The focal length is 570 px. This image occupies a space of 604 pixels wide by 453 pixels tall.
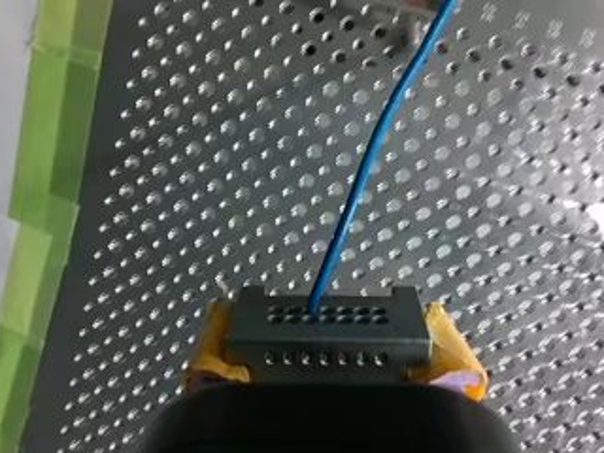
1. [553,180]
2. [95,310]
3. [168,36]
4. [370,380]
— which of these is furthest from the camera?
[95,310]

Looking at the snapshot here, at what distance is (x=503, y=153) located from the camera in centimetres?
35.3

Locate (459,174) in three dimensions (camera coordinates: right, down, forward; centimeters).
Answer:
(10.0, -3.3, 35.9)

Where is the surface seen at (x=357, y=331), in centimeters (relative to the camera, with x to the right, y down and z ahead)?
(1.1, 2.2, 11.6)

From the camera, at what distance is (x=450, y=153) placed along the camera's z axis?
358 mm

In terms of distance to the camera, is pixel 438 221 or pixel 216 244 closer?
pixel 438 221

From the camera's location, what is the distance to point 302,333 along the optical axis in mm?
117

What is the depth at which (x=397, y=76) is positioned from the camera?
0.36m

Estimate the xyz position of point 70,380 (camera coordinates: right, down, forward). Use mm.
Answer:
(-172, 115, 428)

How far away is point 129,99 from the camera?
1.276ft

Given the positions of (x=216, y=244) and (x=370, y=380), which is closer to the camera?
(x=370, y=380)

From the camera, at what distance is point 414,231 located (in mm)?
369

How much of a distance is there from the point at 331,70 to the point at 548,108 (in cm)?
13.5

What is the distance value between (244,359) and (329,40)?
0.29m

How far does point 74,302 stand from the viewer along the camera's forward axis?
0.42m

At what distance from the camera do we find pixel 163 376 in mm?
415

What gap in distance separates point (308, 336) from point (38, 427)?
1.326 ft

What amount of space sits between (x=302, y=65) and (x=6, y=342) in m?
0.30

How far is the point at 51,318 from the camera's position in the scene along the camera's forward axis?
1.390ft

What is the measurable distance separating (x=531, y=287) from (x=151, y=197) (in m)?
0.26

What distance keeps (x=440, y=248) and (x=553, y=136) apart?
0.316ft

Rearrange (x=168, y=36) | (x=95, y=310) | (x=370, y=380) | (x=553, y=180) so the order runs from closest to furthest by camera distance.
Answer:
(x=370, y=380) → (x=553, y=180) → (x=168, y=36) → (x=95, y=310)

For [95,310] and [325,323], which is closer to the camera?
[325,323]
